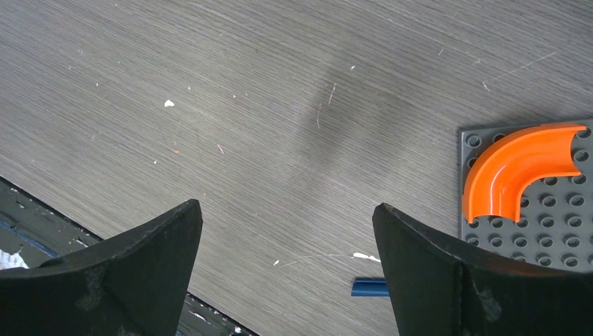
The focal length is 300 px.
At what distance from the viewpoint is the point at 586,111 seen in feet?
0.666

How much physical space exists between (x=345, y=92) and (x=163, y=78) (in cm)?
16.7

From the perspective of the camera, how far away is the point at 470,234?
236 mm

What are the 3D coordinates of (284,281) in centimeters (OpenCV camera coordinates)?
(-0.9, 11.0, 30.6)

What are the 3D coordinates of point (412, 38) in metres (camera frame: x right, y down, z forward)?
(0.086, -0.096, 0.218)

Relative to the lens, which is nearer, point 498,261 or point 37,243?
point 498,261

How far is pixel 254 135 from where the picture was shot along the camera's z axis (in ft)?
0.886

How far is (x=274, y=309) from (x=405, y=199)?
0.180 metres

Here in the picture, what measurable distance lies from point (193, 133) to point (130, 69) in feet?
0.277

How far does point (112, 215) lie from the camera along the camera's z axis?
34.1 cm

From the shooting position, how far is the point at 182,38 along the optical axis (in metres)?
0.262

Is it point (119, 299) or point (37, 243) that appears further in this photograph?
point (37, 243)

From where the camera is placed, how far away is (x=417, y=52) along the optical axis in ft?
0.719

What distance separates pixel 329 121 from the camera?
24.9 cm

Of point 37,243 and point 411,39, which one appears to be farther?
point 37,243

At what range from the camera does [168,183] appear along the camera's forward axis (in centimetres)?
30.8

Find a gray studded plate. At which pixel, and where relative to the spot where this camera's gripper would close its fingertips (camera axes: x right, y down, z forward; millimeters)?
(559, 241), offset (200, 34, 71)

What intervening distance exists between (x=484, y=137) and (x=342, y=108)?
0.106m
